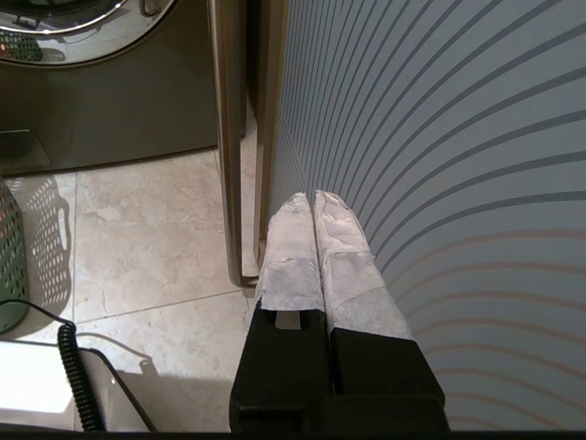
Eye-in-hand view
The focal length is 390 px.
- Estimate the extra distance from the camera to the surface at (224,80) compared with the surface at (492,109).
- Approximately 18.7 centimeters.
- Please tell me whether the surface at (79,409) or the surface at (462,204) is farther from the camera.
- The surface at (79,409).
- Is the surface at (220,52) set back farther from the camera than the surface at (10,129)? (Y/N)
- N.
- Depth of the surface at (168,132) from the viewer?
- Approximately 87.8 centimeters.
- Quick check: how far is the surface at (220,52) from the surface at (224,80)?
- Approximately 2.8 centimeters.
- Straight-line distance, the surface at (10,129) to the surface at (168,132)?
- Approximately 30.8 centimeters.
